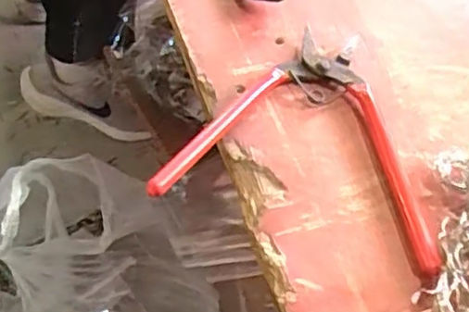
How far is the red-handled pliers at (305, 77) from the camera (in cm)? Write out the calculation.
Edge pixels: (147, 182), (438, 268)
Real size parallel to the image plane ≈ 15.5 cm
Size in pixels = √((438 − 147)² + (268 − 182)²) = 303 px
Focal length ≈ 650 px
Distance from the camera = focal length × real size ÷ size in pixels = 650 × 15.5 ÷ 303 = 33.3 cm
